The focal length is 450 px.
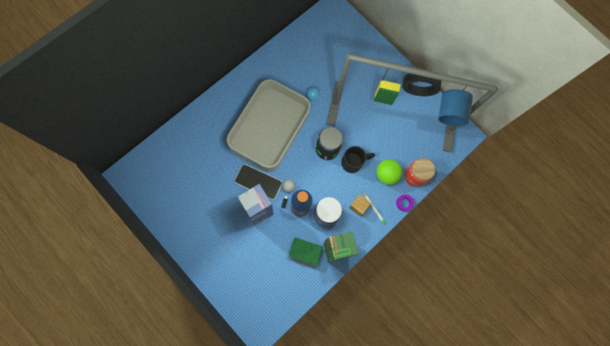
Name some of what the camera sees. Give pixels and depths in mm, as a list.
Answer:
- sponge (305, 251): 1369 mm
- jar (327, 212): 1325 mm
- mug (354, 158): 1480 mm

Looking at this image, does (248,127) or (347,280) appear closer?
(248,127)

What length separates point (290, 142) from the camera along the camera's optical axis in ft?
4.661

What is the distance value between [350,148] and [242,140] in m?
0.357

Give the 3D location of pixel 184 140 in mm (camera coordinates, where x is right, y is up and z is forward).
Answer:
(-398, 108, 1472)

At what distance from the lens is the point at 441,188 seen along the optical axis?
2251mm

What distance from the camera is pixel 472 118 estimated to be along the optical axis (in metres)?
1.590

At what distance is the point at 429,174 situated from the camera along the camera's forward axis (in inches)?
54.20

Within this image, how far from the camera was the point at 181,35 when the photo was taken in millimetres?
1206

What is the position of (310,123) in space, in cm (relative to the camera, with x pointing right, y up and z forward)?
(1.8, 16.7, 150.6)

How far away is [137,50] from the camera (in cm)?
112.0

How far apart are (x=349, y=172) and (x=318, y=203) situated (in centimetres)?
19.6

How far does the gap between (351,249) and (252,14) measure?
30.76 inches

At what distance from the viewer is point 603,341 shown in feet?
6.932

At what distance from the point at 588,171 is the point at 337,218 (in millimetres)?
1694

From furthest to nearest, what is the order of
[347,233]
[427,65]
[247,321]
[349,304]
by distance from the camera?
[349,304] > [427,65] > [247,321] > [347,233]

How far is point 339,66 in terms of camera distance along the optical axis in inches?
61.40

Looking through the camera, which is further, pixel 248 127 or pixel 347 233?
pixel 248 127
